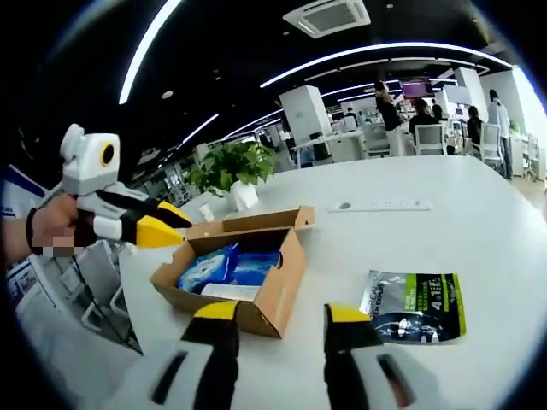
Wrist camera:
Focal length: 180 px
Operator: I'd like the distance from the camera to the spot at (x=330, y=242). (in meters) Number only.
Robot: 0.375
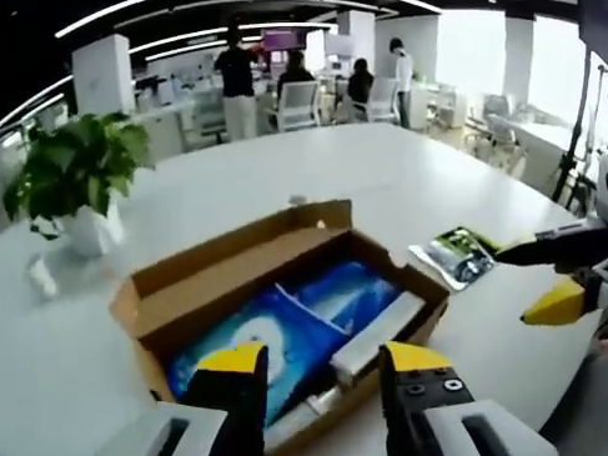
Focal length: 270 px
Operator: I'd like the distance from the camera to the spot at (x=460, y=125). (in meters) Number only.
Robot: 3.964
